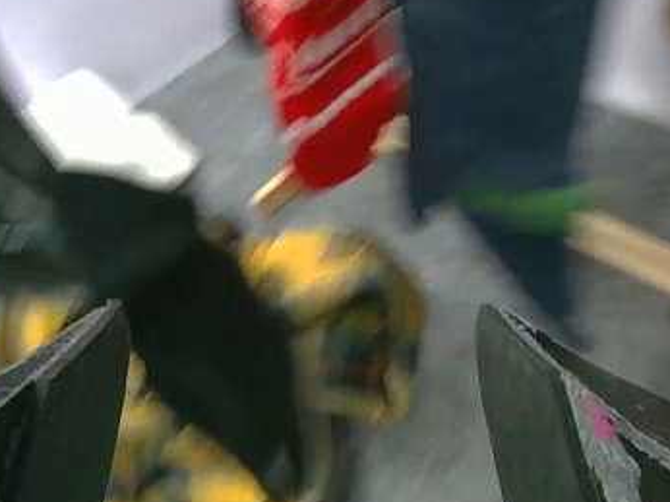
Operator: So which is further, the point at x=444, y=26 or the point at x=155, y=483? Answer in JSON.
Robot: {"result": "point at x=155, y=483"}
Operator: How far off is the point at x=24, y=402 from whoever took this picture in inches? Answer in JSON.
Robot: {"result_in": 3.8}
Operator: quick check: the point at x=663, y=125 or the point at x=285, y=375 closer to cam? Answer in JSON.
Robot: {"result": "point at x=285, y=375"}
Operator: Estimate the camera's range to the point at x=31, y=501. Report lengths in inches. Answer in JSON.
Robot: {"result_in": 3.8}
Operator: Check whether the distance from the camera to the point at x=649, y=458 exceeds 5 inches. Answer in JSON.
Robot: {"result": false}
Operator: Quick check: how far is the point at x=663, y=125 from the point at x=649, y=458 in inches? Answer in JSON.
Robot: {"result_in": 27.2}
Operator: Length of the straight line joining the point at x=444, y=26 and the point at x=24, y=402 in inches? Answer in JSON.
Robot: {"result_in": 6.3}
